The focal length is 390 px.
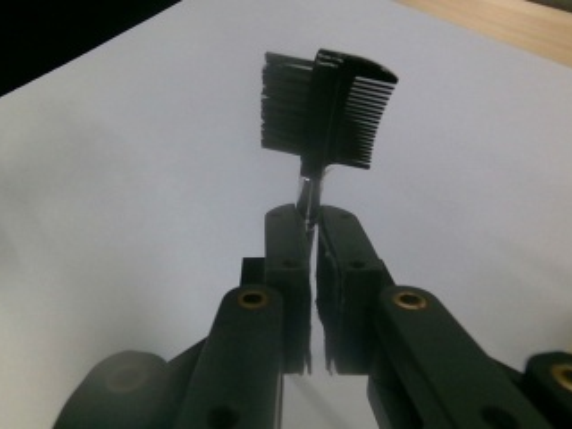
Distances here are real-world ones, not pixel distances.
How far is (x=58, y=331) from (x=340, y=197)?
19.0 cm

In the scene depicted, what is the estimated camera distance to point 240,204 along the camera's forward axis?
0.260m

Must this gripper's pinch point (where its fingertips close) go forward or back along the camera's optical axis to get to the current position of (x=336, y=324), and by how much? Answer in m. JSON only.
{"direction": "back", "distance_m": 0.036}

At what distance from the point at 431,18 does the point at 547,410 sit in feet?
1.220

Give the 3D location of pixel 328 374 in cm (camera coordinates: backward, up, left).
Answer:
(-19.1, -7.9, -2.1)

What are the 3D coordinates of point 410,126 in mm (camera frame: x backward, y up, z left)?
(-279, 63, -88)

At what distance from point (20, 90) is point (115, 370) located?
439 millimetres

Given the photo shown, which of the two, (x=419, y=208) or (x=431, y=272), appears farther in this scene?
(x=419, y=208)

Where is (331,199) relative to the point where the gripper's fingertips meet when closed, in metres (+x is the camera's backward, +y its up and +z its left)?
(-0.140, 0.016, -0.024)

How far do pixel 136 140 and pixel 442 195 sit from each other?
0.234 m

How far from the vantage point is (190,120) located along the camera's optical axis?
317 mm

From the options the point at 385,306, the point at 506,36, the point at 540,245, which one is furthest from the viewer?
the point at 506,36

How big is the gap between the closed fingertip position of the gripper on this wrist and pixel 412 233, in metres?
0.136

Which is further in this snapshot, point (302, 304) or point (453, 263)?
point (453, 263)

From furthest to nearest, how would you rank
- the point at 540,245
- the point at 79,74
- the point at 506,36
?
the point at 79,74
the point at 506,36
the point at 540,245

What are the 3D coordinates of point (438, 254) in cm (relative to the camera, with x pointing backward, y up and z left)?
(-22.0, -2.3, -8.5)

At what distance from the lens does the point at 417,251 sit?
0.223 metres

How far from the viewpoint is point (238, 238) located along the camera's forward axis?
244 millimetres

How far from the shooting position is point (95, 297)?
0.769 ft

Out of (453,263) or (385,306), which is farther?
(453,263)

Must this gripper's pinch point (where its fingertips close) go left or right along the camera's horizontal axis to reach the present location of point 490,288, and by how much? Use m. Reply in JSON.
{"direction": "right", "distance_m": 0.101}

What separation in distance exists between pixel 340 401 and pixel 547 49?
0.334m

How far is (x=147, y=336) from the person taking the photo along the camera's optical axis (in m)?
0.215

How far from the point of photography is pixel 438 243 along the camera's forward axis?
223 millimetres

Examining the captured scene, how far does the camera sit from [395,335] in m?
0.061

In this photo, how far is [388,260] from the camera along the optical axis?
0.729 feet

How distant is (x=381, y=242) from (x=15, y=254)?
0.247 meters
